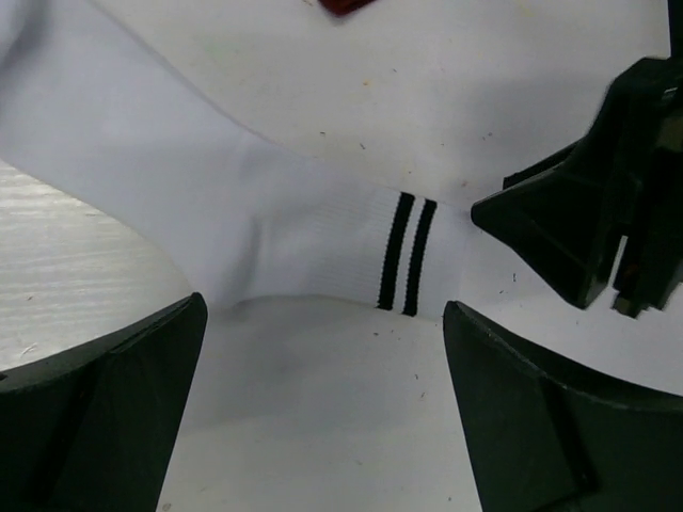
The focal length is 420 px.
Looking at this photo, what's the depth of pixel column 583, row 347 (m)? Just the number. 0.329
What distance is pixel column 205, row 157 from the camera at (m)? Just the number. 0.222
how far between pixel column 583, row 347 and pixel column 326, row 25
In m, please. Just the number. 0.302
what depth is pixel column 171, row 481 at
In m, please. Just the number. 0.221
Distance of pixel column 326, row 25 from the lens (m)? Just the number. 0.243
